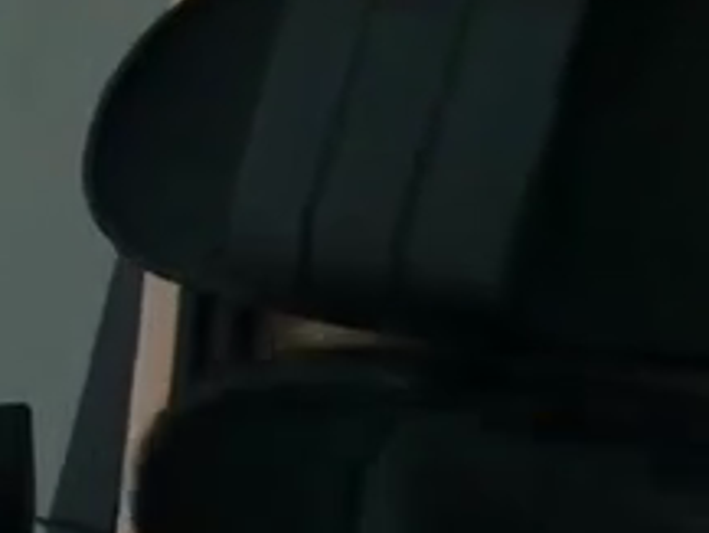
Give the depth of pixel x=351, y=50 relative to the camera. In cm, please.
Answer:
22.4 cm.
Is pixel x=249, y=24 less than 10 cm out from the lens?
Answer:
No.
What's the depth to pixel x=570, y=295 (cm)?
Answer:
23.0 cm.
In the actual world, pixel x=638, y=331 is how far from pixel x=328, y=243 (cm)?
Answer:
6.4 cm.
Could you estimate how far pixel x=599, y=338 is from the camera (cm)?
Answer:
22.6 cm.
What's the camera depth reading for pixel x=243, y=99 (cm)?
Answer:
24.3 cm.
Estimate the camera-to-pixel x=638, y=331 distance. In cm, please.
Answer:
22.7 cm.
